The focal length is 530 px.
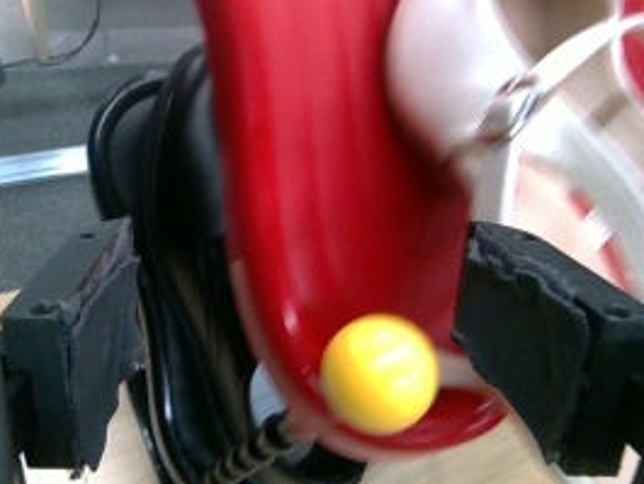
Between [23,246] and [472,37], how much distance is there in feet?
3.944

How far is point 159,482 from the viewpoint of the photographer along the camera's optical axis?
0.411m

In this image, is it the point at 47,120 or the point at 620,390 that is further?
the point at 47,120

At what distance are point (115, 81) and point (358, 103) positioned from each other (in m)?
1.509

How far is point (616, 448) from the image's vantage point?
82mm

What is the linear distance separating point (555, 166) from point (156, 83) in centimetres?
26.7

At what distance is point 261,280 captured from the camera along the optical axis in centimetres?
16.3

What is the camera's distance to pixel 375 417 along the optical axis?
0.145 metres

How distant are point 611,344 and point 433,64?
0.130 meters

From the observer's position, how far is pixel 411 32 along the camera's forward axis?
0.189 meters

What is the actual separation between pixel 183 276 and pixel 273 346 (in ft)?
0.516

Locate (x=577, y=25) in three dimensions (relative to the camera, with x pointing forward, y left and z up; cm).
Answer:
(22.2, -9.8, 8.4)

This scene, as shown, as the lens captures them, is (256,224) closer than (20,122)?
Yes

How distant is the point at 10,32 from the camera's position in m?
1.443

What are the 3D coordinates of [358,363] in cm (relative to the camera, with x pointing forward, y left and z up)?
(14.7, -0.9, -3.3)

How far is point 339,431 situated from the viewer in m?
0.168

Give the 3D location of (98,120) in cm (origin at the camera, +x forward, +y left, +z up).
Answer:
(33.0, 14.7, 8.0)

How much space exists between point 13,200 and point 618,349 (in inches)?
53.02

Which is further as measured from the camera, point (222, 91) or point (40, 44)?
point (40, 44)

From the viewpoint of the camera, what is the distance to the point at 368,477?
0.487 m

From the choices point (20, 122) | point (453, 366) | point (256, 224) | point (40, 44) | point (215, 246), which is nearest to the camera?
point (256, 224)

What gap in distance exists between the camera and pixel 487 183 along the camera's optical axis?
16.2 cm

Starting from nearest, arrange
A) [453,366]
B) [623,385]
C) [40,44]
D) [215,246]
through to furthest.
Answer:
[623,385], [453,366], [215,246], [40,44]
